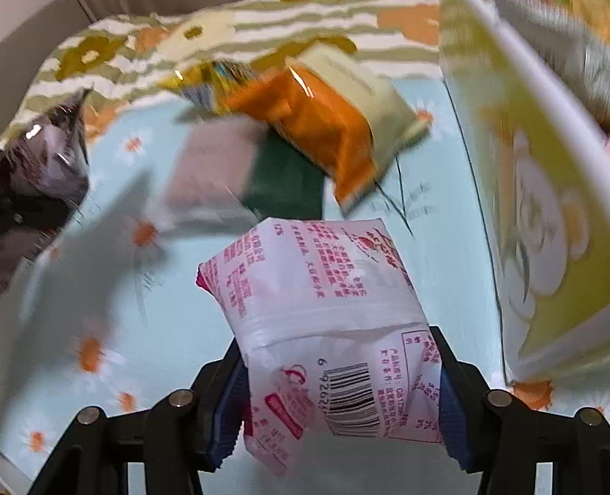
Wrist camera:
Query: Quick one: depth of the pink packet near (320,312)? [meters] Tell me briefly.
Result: 0.092 m, roughly.
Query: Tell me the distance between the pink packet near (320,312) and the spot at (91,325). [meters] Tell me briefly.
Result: 0.213 m or so.
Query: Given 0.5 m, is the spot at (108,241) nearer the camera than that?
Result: yes
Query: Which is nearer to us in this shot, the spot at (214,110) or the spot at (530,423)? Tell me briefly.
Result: The nearer one is the spot at (530,423).
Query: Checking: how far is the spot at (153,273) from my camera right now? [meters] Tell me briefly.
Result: Maybe 0.224 m.
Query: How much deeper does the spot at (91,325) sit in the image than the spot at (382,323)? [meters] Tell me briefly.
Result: Looks like 0.119 m.
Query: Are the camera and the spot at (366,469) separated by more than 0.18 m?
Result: no
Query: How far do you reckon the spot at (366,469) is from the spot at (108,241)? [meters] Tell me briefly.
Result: Looks like 0.258 m.
